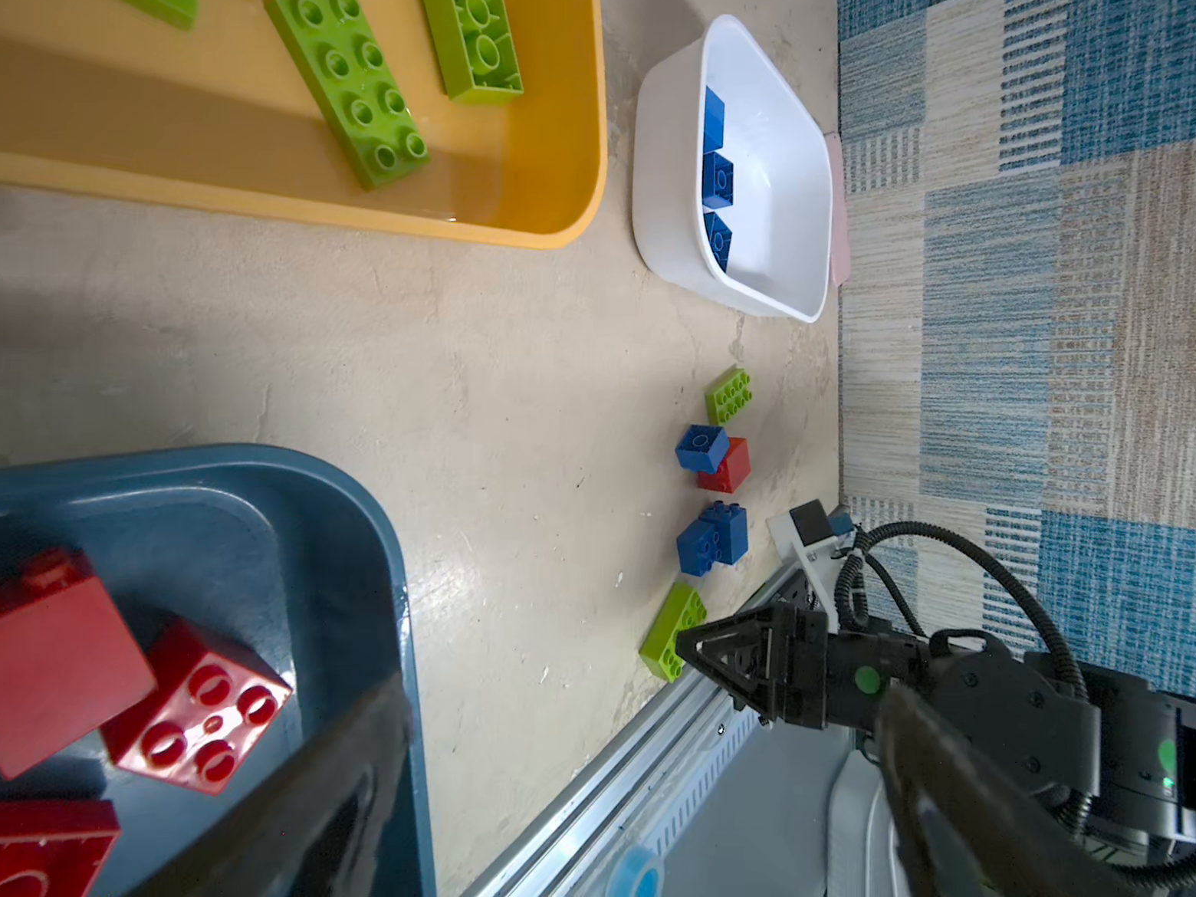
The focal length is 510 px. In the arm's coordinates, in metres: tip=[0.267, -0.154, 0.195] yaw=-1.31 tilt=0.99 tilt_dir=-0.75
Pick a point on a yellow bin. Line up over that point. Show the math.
Yellow bin: pixel (91, 100)
Going straight down, the gripper lands at: (337, 575)
Error right in the image: about -0.055 m
Error up in the image: about 0.141 m
Image right, in the arm's axes = (cos(yaw), sin(yaw)) = (cos(-1.31), sin(-1.31)) = (0.258, -0.966)
Image up, in the arm's axes = (-sin(yaw), cos(yaw)) = (0.966, 0.258)
Move = error right * image right + error up * image up = -0.055 * (0.258, -0.966) + 0.141 * (0.966, 0.258) = (0.122, 0.090) m
Goal = tip + move = (0.267, -0.154) + (0.122, 0.090) = (0.389, -0.064) m
Length of the move = sqrt(0.122^2 + 0.090^2) = 0.152 m
Already lined up (within 0.02 m)? 0.152 >= 0.02, so no
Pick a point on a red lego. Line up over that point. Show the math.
Red lego: pixel (40, 662)
Going straight down, the gripper lands at: (337, 575)
Error right in the image: about -0.067 m
Error up in the image: about -0.007 m
Image right, in the arm's axes = (cos(yaw), sin(yaw)) = (cos(-1.31), sin(-1.31)) = (0.258, -0.966)
Image up, in the arm's axes = (-sin(yaw), cos(yaw)) = (0.966, 0.258)
Move = error right * image right + error up * image up = -0.067 * (0.258, -0.966) + (-0.007) * (0.966, 0.258) = (-0.024, 0.063) m
Goal = tip + move = (0.267, -0.154) + (-0.024, 0.063) = (0.243, -0.091) m
Length of the move = sqrt((-0.024)^2 + 0.063^2) = 0.067 m
Already lined up (within 0.02 m)? 0.067 >= 0.02, so no
